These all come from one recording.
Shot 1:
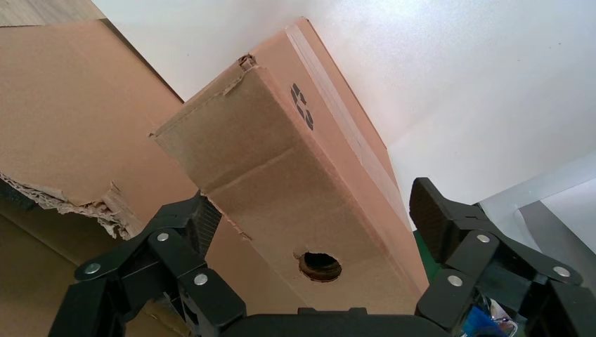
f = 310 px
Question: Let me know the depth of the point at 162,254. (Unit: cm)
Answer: 9.5

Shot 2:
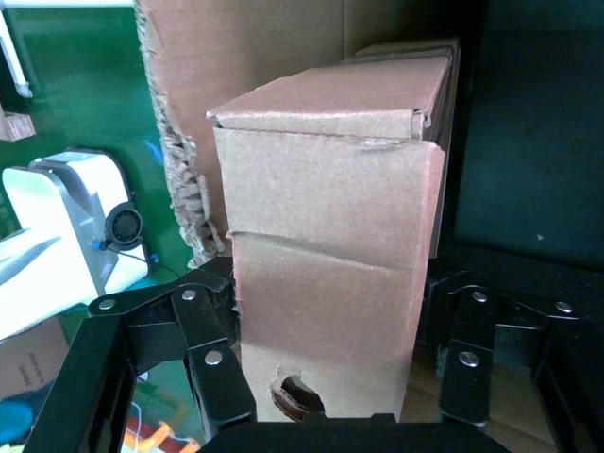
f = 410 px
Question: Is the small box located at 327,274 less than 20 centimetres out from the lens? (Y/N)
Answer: Y.

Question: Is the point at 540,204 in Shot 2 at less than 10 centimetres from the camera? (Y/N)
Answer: N.

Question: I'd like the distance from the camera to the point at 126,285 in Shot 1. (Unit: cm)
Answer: 9.5

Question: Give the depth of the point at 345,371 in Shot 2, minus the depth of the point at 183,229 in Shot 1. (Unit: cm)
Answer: 2.2

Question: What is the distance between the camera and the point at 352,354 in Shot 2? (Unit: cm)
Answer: 13.2

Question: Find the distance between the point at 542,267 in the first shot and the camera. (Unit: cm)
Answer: 9.3

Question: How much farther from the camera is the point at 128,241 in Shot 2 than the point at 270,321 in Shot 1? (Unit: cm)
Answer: 157.2

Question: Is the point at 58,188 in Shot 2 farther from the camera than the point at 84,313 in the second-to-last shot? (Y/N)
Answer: Y.

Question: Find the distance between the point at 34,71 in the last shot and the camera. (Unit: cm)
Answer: 171.1

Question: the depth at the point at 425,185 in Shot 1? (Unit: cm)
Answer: 14.6

